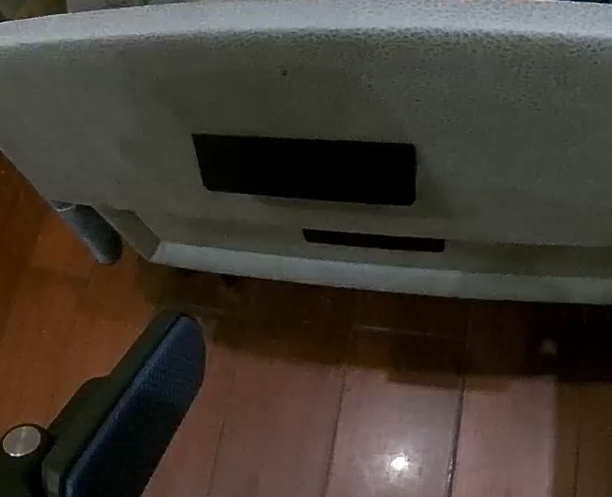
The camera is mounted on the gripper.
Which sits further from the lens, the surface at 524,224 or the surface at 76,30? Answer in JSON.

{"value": "surface at 524,224"}

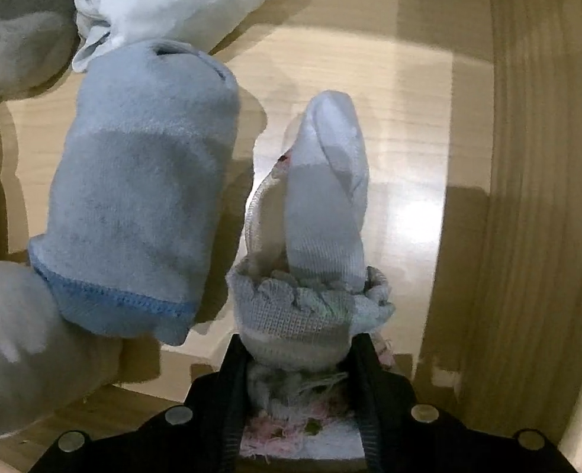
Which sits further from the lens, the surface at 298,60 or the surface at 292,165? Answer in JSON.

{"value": "surface at 298,60"}

